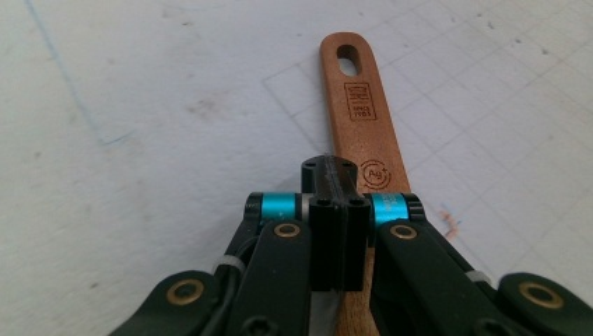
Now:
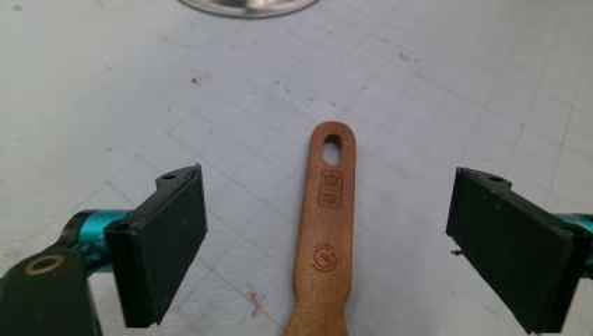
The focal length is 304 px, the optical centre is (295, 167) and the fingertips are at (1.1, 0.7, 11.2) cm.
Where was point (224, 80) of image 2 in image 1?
[420, 0]
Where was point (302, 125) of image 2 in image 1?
[508, 63]
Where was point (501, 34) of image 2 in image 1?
out of view
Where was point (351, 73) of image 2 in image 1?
[569, 25]
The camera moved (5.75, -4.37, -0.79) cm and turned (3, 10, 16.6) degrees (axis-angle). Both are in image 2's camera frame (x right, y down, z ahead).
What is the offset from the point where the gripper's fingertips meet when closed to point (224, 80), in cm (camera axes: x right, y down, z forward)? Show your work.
Match in image 1: (420, 0)
Lens distortion: small
With the camera's turn undone = (420, 0) rotated by (-3, -10, -16.6) degrees = (314, 7)
Disparity in x = 314 − 224 = 90 px
Pixels from centre = 314 − 295 = 19 px
Depth = (focal length × move right − pixels from centre × move ahead) / disparity = (304 × 5.75 − 19 × (-0.79)) / 90 = (1748 − (-15.01)) / 90 = 1763.01 / 90 = 19.6 cm
Right of the camera = (x − centre x) × depth / focal length = (224 − 295) × 19.6 / 304 = -4.6 cm
Down from the camera = (y − centre y) × depth / focal length = (80 − 167) × 19.6 / 304 = -5.6 cm
From the fingertips = (right, down, depth) − fingertips = (-4.6, -5.6, 19.6) − (1.1, 0.7, 11.2) = (-5.7, -6.3, 8.4) cm
Between the fingers? no
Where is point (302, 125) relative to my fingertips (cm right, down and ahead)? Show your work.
Match in image 1: (508, 63)
Lens distortion: small
With the camera's turn undone = (508, 63) rotated by (-3, -10, -16.6) degrees = (403, 45)
Disparity in x = 403 − 302 = 101 px
Pixels from centre = 403 − 295 = 108 px
Depth = (focal length × move right − pixels from centre × move ahead) / disparity = (304 × 5.75 − 108 × (-0.79)) / 101 = (1748 − (-85.32)) / 101 = 1833.32 / 101 = 18.2 cm
Right of the camera = (x − centre x) × depth / focal length = (302 − 295) × 18.2 / 304 = 0.4 cm
Down from the camera = (y − centre y) × depth / focal length = (125 − 167) × 18.2 / 304 = -2.5 cm
From the fingertips = (right, down, depth) − fingertips = (0.4, -2.5, 18.2) − (1.1, 0.7, 11.2) = (-0.7, -3.2, 7.0) cm
Between the fingers? no
